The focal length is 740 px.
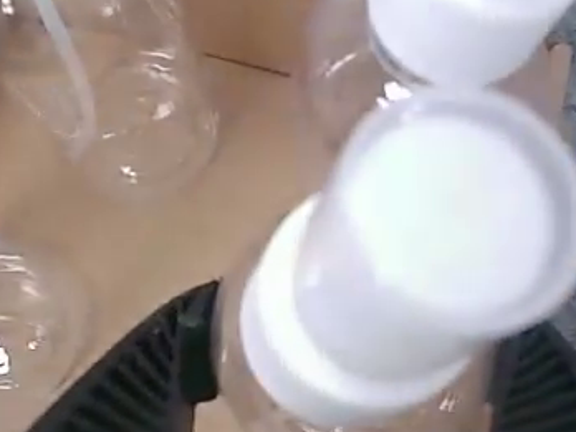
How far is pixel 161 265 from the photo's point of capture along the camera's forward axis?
0.680ft

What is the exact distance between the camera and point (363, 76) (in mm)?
116

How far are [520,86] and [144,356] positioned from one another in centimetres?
7.1

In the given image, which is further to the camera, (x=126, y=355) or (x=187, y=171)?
(x=187, y=171)

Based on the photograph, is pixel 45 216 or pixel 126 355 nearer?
pixel 126 355

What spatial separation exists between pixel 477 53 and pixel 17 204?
6.14 inches

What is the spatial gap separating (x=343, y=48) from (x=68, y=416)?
0.221ft

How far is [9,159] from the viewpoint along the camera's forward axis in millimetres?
218

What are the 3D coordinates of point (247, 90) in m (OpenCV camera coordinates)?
(-0.012, -0.037, 0.221)

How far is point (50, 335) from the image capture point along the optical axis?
0.664 ft

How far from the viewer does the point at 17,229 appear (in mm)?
212

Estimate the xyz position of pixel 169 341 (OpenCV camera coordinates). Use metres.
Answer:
(-0.018, 0.019, 0.117)

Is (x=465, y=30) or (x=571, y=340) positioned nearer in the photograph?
(x=465, y=30)

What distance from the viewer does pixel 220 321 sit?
11.8 cm

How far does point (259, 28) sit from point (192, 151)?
38mm

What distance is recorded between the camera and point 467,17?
9.0 centimetres

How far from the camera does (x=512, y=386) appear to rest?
0.10 metres
